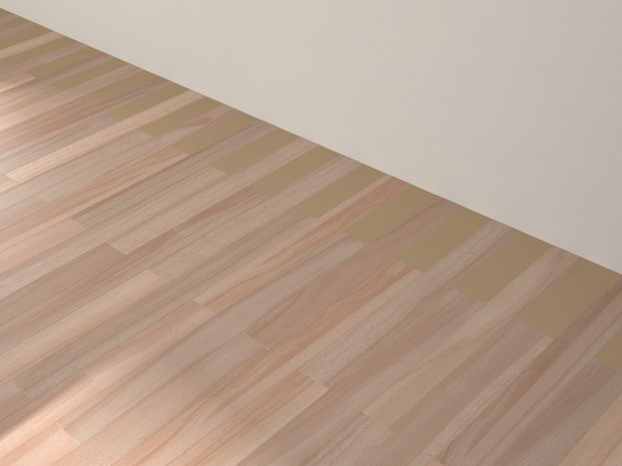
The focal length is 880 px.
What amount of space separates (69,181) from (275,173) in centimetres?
59

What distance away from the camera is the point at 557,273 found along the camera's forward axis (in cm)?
205

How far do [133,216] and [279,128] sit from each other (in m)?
0.59

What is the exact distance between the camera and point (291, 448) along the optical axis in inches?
66.1

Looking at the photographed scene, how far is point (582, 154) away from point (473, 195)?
35 cm

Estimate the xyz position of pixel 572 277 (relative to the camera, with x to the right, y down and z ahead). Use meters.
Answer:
(0.59, 0.10, 2.04)

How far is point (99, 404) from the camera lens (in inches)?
70.5

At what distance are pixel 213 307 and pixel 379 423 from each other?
19.5 inches

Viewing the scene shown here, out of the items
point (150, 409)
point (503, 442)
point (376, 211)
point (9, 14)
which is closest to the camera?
point (503, 442)

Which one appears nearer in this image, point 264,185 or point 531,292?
point 531,292

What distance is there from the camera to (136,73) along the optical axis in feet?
10.1

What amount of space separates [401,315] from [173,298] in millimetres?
520

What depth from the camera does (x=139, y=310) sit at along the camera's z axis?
2.02m

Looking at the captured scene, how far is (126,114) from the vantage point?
9.22 ft

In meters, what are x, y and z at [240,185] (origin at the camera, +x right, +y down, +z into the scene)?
(-0.19, -0.13, 2.43)

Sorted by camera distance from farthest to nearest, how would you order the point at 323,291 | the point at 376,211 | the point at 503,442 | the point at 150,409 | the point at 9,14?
the point at 9,14, the point at 376,211, the point at 323,291, the point at 150,409, the point at 503,442

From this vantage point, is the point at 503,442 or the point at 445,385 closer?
the point at 503,442

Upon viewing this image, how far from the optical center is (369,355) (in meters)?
1.87

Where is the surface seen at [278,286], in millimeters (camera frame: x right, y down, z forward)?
(-75, 122, 2061)

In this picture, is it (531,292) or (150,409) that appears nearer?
(150,409)

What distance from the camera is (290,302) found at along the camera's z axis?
79.3 inches

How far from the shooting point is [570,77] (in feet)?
6.18

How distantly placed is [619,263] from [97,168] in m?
1.43
